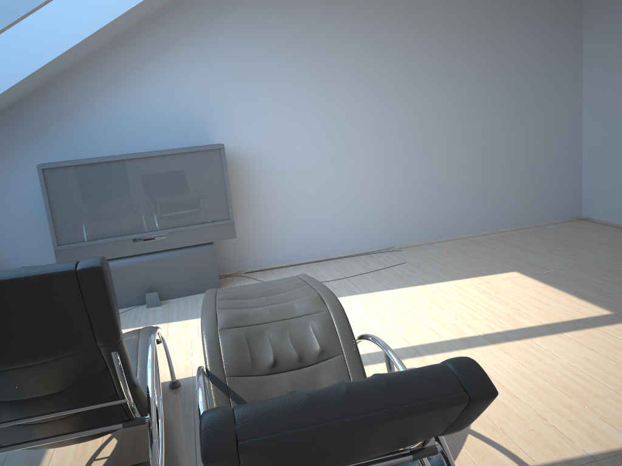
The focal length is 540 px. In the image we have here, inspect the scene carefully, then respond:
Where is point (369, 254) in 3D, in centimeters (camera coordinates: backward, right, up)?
(-623, 68, -25)

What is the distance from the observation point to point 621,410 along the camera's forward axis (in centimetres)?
276

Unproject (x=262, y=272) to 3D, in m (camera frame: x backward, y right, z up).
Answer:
(-5.94, -0.54, -0.44)

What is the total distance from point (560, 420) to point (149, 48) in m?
4.77

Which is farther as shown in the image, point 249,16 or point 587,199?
point 587,199

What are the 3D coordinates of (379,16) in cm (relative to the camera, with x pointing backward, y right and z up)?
(-580, 74, 234)

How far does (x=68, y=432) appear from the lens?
7.33 feet

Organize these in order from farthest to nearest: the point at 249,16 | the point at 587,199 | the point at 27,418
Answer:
the point at 587,199, the point at 249,16, the point at 27,418

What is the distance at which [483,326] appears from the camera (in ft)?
13.0

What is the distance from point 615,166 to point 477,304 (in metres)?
3.14

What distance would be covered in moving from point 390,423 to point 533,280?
394 centimetres

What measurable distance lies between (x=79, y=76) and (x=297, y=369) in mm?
4124

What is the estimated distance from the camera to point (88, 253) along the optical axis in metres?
5.05

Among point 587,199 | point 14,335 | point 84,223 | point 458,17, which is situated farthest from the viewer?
point 587,199

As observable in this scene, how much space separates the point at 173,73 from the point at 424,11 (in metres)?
2.80

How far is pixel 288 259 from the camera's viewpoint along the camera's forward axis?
19.9 feet

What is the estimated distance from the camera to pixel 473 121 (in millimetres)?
6277

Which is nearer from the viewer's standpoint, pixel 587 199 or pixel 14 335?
pixel 14 335

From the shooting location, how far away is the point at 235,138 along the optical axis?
18.7 feet

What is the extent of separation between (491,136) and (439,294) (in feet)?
8.45

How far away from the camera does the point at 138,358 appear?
109 inches

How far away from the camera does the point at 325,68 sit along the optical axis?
577 cm

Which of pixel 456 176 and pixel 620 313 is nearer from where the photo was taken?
pixel 620 313
